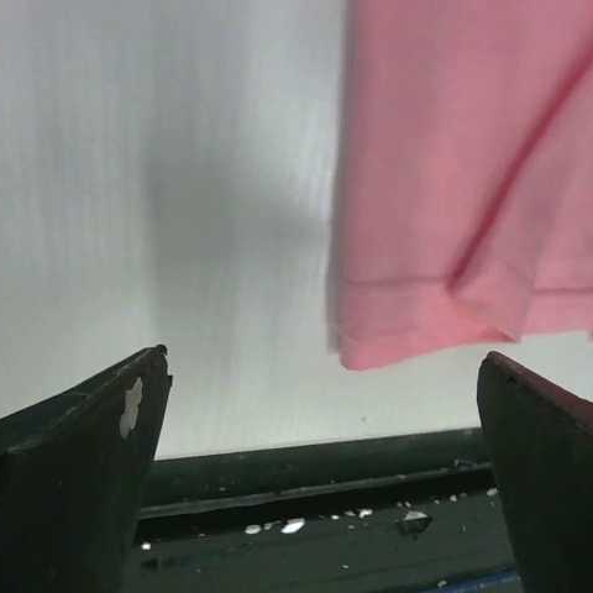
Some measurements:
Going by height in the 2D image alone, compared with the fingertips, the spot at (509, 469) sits lower.
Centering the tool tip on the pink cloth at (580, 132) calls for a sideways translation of 10 cm right.
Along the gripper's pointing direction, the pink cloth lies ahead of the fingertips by 10 cm.
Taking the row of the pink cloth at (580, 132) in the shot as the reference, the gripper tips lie below it.
